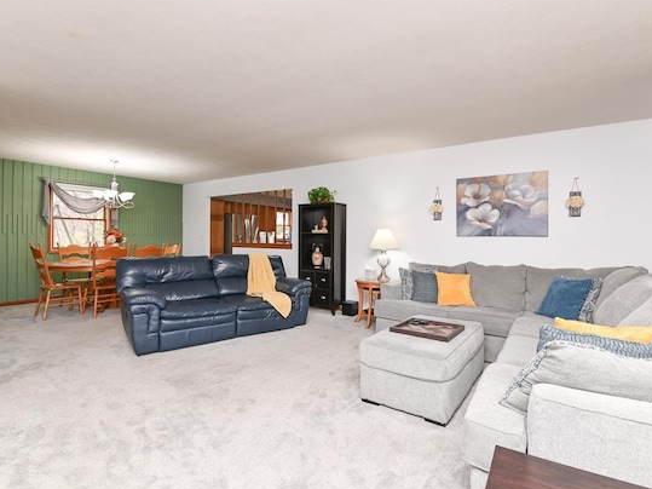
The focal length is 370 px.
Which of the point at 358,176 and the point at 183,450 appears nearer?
the point at 183,450

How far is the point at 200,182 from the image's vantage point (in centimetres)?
805

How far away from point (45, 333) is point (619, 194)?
6.56 m

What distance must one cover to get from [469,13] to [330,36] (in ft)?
2.60

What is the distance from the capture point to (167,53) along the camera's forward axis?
246 cm

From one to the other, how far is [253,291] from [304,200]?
2.14 metres

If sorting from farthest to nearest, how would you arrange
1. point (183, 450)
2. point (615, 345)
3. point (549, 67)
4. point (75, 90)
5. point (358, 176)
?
point (358, 176) > point (75, 90) > point (549, 67) > point (183, 450) > point (615, 345)

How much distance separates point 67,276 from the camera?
21.2ft

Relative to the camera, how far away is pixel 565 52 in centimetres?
239

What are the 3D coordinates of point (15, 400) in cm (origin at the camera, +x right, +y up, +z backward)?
(-217, -108, -261)

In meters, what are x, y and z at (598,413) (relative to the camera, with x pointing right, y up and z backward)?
(0.89, -0.55, -1.20)

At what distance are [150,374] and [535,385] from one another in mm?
2892

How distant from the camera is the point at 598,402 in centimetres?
123

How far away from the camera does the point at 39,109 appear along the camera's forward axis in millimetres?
3582

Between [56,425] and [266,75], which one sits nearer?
[56,425]

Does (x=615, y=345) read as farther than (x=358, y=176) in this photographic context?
No

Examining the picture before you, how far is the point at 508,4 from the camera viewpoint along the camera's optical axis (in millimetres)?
1903

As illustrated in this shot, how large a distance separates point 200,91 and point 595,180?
408 cm

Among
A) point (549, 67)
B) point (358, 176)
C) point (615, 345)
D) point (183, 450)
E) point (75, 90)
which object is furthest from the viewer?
point (358, 176)

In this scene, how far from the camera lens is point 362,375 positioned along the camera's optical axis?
2616 mm

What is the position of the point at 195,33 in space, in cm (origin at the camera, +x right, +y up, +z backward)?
(-78, 127, -220)

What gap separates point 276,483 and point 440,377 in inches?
44.9

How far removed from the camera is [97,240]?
7036 millimetres
